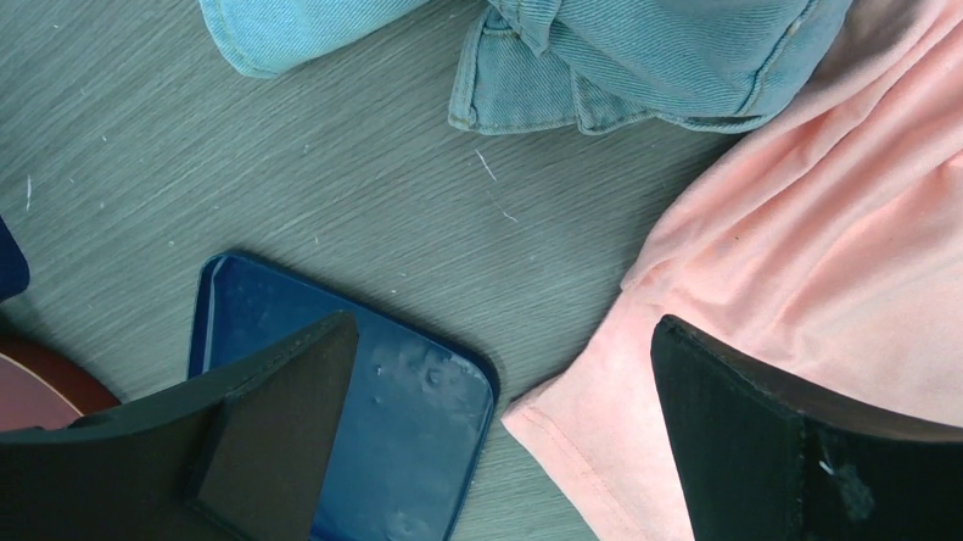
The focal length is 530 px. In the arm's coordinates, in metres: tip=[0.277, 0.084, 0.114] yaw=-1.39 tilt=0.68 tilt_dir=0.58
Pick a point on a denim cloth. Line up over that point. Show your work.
Denim cloth: at (608, 45)
Going straight down, the gripper lands at: (569, 247)
Gap right in the image: about 0.022 m
Gap up in the image: about 0.078 m
Image right, in the arm's axes = (cos(yaw), sin(yaw)) = (cos(-1.39), sin(-1.39)) = (0.180, -0.984)
Image up, in the arm's axes = (-sin(yaw), cos(yaw)) = (0.984, 0.180)
Move = gap right * image right + gap up * image up = 0.022 * (0.180, -0.984) + 0.078 * (0.984, 0.180) = (0.081, -0.008) m
New position = tip + move = (0.277, 0.084) + (0.081, -0.008) = (0.358, 0.076) m
Length of the move = sqrt(0.081^2 + (-0.008)^2) = 0.081 m
Already lined up (within 0.02 m)? 0.081 >= 0.02, so no
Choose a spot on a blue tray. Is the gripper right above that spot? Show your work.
Blue tray: at (424, 384)
Going straight down, the gripper lands at: (569, 247)
Gap right in the image: about -0.078 m
Gap up in the image: about -0.082 m
Image right, in the arm's axes = (cos(yaw), sin(yaw)) = (cos(-1.39), sin(-1.39)) = (0.180, -0.984)
Image up, in the arm's axes = (-sin(yaw), cos(yaw)) = (0.984, 0.180)
Move = gap right * image right + gap up * image up = -0.078 * (0.180, -0.984) + (-0.082) * (0.984, 0.180) = (-0.095, 0.062) m
New position = tip + move = (0.277, 0.084) + (-0.095, 0.062) = (0.182, 0.146) m
Length of the move = sqrt((-0.095)^2 + 0.062^2) = 0.113 m
Lined up (within 0.02 m)? 0.113 >= 0.02, so no
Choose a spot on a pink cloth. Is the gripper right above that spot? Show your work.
Pink cloth: at (836, 252)
Going straight down, the gripper lands at: (569, 247)
Gap right in the image: about 0.109 m
Gap up in the image: about 0.007 m
Image right, in the arm's axes = (cos(yaw), sin(yaw)) = (cos(-1.39), sin(-1.39)) = (0.180, -0.984)
Image up, in the arm's axes = (-sin(yaw), cos(yaw)) = (0.984, 0.180)
Move = gap right * image right + gap up * image up = 0.109 * (0.180, -0.984) + 0.007 * (0.984, 0.180) = (0.027, -0.106) m
New position = tip + move = (0.277, 0.084) + (0.027, -0.106) = (0.304, -0.022) m
Length of the move = sqrt(0.027^2 + (-0.106)^2) = 0.109 m
Lined up (within 0.02 m)? 0.109 >= 0.02, so no
